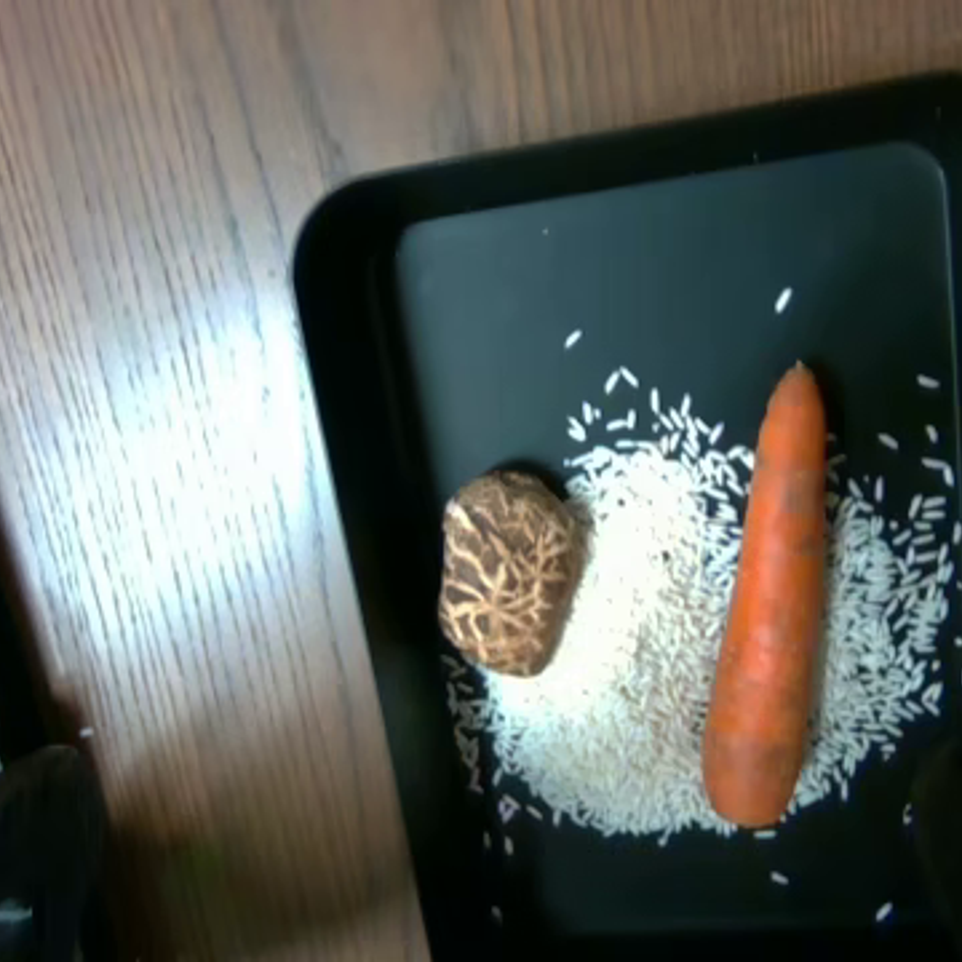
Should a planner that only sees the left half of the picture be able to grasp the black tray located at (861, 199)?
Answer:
No.
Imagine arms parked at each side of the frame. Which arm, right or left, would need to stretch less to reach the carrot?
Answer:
Right.
